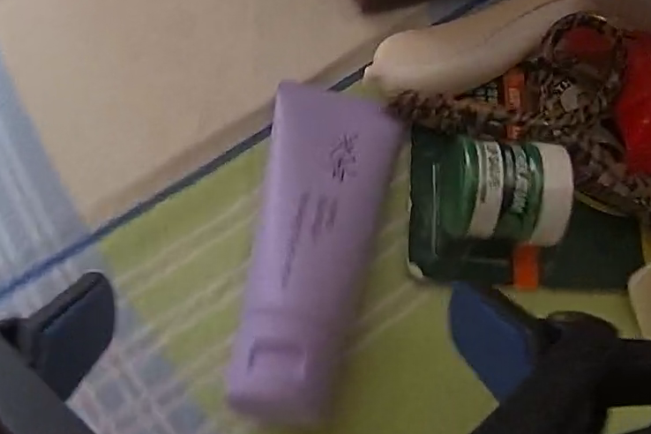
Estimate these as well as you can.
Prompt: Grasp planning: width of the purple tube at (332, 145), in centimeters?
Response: about 3.2 centimetres

